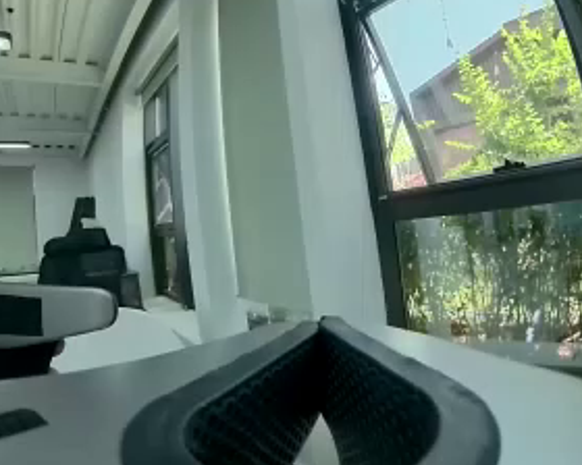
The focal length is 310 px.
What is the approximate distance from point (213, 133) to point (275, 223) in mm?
655

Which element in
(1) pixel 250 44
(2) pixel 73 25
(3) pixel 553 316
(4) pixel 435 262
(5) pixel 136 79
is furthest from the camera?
(5) pixel 136 79

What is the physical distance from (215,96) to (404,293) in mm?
1381

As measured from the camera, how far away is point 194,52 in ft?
5.073

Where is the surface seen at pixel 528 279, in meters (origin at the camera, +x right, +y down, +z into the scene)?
(0.692, 0.167, 0.796)

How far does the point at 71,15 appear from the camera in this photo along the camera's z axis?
78.96 inches

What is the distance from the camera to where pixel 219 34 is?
1.591 meters

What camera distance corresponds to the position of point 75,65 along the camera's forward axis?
2782 mm

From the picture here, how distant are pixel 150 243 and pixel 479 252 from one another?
2.983 m

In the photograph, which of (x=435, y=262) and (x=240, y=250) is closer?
(x=435, y=262)

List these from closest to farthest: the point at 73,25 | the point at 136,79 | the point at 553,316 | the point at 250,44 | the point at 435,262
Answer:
the point at 553,316
the point at 435,262
the point at 250,44
the point at 73,25
the point at 136,79

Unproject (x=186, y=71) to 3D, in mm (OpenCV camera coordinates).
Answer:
(-610, -878, 1581)

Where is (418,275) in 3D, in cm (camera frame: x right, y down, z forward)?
(45.1, 16.3, 108.4)

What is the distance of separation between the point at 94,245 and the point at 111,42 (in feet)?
6.402

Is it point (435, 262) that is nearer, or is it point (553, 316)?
point (553, 316)

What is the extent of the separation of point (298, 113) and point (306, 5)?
39.5 centimetres

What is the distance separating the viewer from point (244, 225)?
1558 millimetres

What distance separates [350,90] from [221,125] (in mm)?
883

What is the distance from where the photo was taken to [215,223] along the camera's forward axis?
5.289ft

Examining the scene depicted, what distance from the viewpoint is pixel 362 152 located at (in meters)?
1.009

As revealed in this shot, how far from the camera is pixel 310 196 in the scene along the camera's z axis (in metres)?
0.890

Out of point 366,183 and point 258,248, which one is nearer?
point 366,183

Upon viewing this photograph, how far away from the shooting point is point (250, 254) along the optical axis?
1.543 metres
